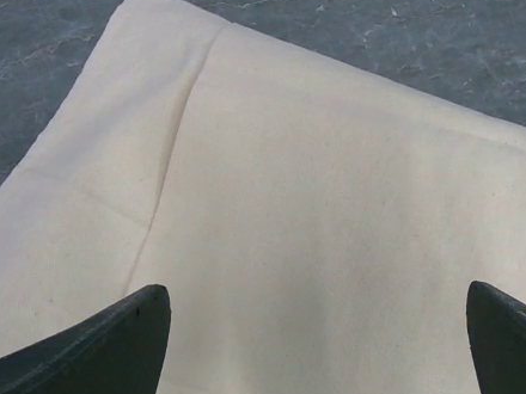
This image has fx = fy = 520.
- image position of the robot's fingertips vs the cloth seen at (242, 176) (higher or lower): Lower
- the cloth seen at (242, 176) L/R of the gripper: Left
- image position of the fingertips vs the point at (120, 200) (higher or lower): Lower
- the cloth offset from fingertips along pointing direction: 92 mm
